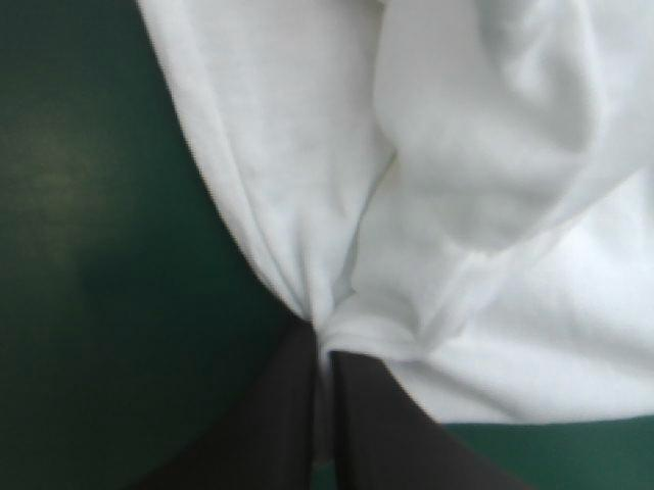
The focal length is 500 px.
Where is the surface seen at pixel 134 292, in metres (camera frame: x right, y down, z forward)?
(-0.041, 0.016, 0.112)

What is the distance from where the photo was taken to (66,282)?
0.110 meters

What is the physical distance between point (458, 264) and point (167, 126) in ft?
0.223

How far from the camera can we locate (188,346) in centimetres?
11.7

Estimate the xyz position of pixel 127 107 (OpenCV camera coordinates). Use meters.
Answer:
(-0.038, -0.022, 0.099)

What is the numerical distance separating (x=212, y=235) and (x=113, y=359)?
1.51 inches

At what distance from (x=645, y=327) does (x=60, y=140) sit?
0.135 meters

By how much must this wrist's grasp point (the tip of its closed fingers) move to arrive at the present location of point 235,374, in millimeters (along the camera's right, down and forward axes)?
(-22, 5, 0)

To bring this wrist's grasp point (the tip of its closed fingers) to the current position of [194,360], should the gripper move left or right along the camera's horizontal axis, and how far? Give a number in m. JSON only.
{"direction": "left", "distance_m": 0.031}

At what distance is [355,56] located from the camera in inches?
4.00

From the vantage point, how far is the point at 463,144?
102mm

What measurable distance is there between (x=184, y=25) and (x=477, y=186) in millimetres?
66

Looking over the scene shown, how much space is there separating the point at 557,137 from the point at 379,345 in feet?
0.189

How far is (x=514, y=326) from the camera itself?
12.0cm

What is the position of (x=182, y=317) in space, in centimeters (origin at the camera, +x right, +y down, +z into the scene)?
(-3.2, 2.2, 11.5)

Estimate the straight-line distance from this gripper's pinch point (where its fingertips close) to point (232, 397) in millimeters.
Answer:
26

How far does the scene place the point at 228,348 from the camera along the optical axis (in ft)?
0.387

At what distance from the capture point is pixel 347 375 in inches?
3.50

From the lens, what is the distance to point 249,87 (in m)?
0.102

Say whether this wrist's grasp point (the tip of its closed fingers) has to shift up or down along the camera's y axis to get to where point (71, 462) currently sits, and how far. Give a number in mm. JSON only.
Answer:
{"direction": "down", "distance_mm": 28}

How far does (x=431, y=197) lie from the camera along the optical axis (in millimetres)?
107

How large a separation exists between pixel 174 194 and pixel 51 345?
0.151 ft
